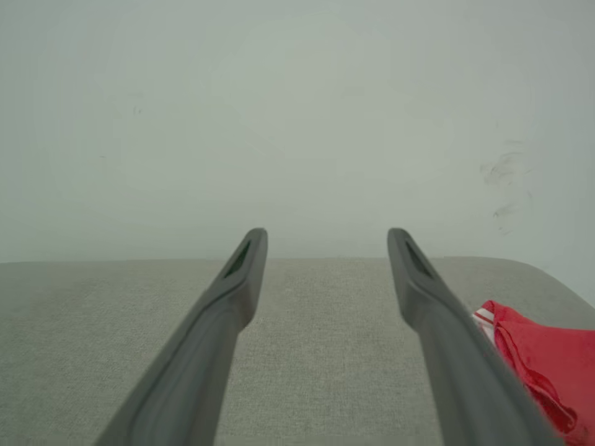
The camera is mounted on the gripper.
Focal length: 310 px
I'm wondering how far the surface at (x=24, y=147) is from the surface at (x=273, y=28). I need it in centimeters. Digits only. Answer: 63.4
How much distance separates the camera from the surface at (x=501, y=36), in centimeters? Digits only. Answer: 50.0
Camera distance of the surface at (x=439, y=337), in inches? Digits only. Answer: 2.7
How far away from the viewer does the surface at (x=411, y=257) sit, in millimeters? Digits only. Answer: 91
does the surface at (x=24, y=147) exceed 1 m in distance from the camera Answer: No
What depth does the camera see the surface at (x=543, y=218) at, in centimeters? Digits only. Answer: 59.8
